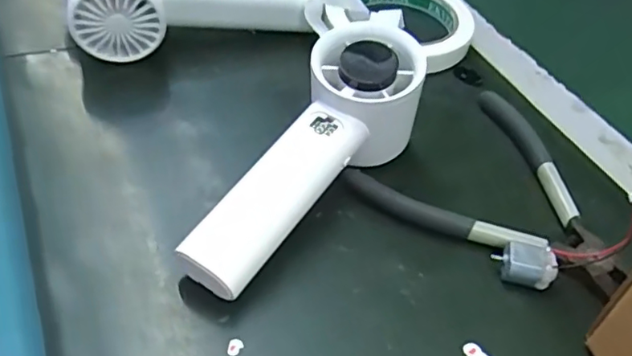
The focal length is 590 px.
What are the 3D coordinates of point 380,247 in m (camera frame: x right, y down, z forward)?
(0.031, 0.034, 0.288)

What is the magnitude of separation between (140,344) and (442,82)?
25.3cm

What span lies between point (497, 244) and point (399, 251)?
4.9 centimetres

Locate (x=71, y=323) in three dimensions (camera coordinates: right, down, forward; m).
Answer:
(-0.101, 0.060, 0.243)

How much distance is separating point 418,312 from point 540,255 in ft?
0.21

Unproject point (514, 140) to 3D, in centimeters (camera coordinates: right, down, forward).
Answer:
(11.7, -2.2, 34.8)

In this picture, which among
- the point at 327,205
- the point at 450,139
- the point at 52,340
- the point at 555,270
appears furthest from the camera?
the point at 450,139

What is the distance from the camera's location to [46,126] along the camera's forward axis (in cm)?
31.9

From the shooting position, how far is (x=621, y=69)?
4.252 ft

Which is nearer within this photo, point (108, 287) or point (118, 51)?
point (108, 287)

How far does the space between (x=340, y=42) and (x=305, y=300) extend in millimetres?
134

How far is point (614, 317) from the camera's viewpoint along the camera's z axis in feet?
0.79

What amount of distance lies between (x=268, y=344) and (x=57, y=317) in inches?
3.46

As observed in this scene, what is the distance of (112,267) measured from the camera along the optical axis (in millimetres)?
267

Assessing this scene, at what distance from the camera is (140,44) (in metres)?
0.36

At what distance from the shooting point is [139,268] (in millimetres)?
268

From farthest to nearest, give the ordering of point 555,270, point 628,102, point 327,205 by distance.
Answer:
point 628,102 → point 327,205 → point 555,270

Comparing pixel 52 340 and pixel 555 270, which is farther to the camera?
pixel 555 270

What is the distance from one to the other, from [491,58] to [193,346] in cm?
28.9

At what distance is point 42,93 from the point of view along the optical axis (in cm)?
33.5

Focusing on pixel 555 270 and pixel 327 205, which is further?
pixel 327 205

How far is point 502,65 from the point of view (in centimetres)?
41.1

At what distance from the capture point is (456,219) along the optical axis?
295 mm
